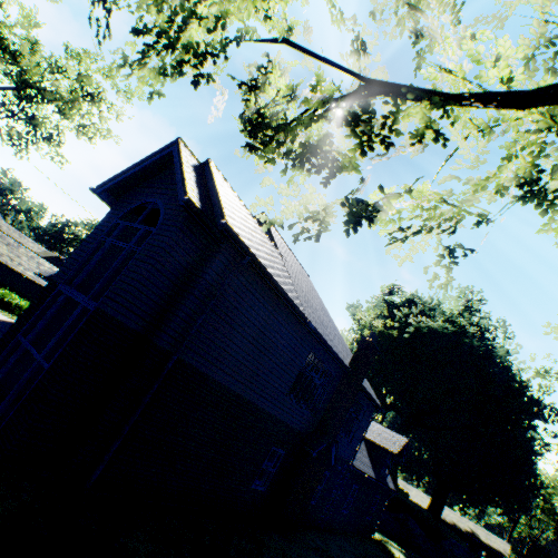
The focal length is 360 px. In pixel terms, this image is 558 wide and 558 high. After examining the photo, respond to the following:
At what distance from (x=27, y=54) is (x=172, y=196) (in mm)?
27879

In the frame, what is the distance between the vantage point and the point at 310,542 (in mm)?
14327

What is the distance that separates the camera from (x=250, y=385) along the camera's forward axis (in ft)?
37.9

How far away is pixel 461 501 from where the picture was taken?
61.2 meters

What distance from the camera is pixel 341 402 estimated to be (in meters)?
15.6

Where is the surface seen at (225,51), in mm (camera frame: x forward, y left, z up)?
(2781, 411, 1742)

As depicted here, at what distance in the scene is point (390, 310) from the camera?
189 ft

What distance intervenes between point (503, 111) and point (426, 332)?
4784 centimetres

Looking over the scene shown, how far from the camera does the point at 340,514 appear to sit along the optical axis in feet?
64.7

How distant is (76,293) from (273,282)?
5.40 metres

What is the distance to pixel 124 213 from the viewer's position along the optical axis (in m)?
11.0

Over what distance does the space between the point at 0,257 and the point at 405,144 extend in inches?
1522

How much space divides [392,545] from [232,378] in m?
22.8

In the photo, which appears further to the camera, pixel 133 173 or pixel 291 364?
pixel 291 364

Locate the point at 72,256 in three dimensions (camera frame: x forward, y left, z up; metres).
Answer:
(11.00, 6.36, 0.68)

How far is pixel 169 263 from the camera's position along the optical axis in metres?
9.05

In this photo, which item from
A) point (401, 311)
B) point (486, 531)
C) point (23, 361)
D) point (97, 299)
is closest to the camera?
point (23, 361)

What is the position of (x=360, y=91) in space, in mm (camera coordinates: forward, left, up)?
(3409, -767, 1762)

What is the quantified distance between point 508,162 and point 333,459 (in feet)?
52.5

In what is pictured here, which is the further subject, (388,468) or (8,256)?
(8,256)

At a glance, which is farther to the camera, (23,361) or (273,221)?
(23,361)

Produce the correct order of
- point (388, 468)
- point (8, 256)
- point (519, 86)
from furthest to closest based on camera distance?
1. point (8, 256)
2. point (388, 468)
3. point (519, 86)

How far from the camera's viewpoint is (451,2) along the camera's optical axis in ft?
6.40
